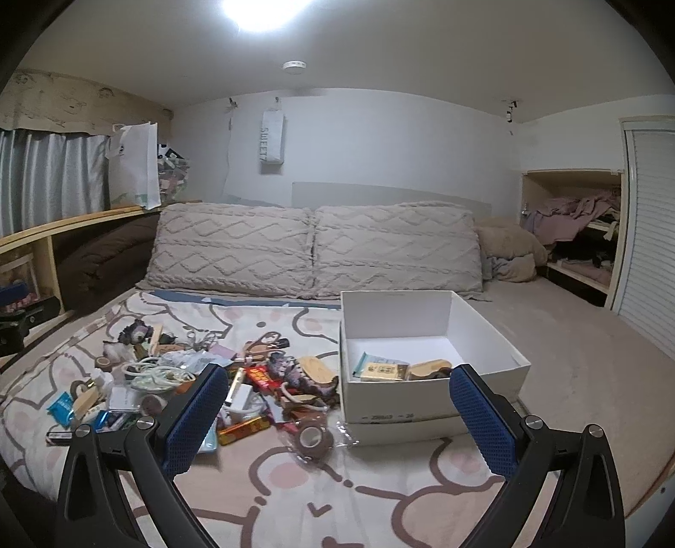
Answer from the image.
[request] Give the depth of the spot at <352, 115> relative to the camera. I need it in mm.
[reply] 1232 mm
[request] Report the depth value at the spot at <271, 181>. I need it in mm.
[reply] 1337 mm
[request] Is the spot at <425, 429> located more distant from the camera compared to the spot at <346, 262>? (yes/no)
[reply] no
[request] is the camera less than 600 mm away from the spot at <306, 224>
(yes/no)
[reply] no
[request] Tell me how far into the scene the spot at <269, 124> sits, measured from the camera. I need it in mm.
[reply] 1155 mm
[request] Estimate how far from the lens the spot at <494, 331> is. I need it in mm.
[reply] 375 mm
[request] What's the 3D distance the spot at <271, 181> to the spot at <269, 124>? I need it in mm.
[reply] 319 mm
